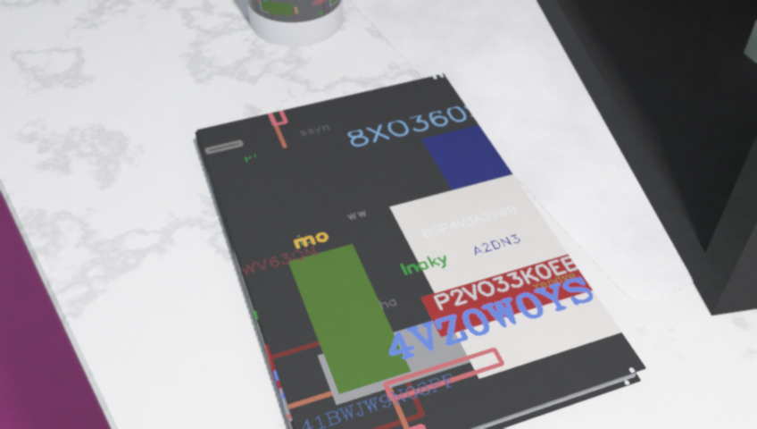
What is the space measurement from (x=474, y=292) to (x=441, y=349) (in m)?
0.030

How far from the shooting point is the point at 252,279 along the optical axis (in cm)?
32.7

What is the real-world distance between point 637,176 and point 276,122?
167 millimetres

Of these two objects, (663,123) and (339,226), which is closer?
(339,226)

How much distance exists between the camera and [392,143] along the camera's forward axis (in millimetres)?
382

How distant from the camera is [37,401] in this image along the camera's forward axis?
1.079 m

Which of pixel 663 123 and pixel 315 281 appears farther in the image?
pixel 663 123

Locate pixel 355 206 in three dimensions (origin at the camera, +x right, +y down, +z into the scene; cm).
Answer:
(-1.0, -0.3, 35.4)

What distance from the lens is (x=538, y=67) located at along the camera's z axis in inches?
17.18

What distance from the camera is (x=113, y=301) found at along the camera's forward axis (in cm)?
33.1

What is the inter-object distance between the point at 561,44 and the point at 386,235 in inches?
6.83

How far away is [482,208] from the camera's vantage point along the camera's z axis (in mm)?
353

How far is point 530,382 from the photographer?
0.295m

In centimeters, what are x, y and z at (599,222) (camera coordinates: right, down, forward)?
(9.5, 0.3, 36.1)

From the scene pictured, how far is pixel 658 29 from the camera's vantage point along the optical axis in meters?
0.431

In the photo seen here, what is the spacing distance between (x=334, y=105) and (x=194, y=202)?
8.2 centimetres
